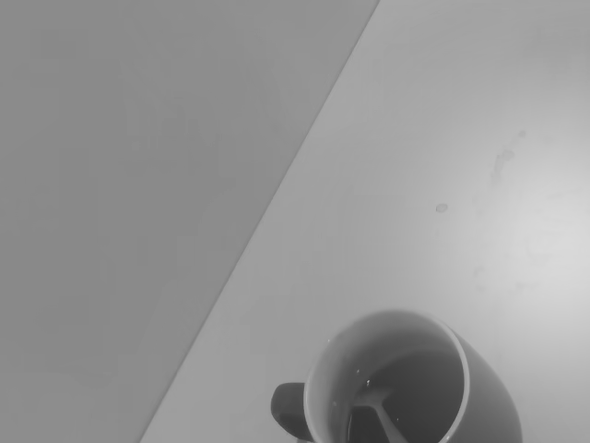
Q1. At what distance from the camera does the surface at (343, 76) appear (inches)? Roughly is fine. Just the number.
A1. 23

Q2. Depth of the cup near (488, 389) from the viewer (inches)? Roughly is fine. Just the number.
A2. 10

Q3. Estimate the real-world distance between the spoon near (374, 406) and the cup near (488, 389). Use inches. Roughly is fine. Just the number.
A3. 3

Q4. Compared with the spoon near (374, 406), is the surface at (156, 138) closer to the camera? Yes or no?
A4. no

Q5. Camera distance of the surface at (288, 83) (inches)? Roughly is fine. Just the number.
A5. 21

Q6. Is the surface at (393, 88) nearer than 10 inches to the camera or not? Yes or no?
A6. no

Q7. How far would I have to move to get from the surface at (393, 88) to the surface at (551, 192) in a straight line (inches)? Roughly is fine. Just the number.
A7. 8

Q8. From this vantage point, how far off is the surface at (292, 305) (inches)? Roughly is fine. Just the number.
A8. 17

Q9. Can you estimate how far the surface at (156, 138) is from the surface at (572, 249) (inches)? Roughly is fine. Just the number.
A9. 11

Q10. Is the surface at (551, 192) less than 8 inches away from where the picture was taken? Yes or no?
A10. no

